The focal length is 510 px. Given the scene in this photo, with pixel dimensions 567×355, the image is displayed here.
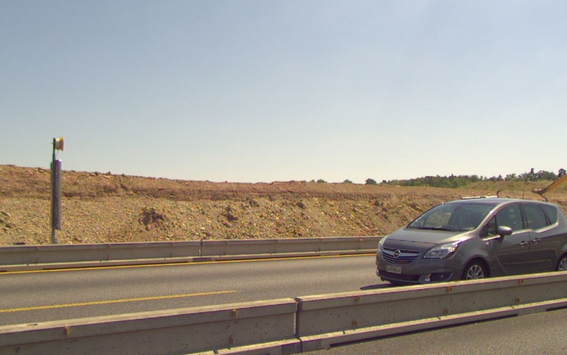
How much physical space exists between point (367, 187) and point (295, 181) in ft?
29.9

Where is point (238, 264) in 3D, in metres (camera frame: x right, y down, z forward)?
(-1.01, 1.87, 11.37)

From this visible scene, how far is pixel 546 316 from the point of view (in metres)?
6.89

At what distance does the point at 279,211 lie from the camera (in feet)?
69.2

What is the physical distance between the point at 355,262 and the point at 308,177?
40719 mm

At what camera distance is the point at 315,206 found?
884 inches

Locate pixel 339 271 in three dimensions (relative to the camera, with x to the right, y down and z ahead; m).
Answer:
(1.12, 1.85, 10.48)

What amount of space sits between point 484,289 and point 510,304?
1.53 feet

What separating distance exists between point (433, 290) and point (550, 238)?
14.8ft

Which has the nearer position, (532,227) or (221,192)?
(532,227)

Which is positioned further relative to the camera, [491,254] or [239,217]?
[239,217]

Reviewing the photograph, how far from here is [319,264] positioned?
37.3ft

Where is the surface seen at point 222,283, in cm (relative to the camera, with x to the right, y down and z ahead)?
(-106, 175, 869)

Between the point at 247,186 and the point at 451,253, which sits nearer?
the point at 451,253

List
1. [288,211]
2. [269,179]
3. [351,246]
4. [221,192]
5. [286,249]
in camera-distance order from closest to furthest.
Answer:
[286,249], [351,246], [288,211], [221,192], [269,179]

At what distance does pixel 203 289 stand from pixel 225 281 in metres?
0.77

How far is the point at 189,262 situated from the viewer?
449 inches

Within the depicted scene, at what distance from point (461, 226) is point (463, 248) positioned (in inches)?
21.6

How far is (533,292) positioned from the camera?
302 inches

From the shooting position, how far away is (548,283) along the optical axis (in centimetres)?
786

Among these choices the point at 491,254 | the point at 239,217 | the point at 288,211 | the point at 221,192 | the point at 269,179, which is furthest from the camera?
the point at 269,179

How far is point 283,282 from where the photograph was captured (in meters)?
8.97

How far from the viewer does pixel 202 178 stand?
147 feet
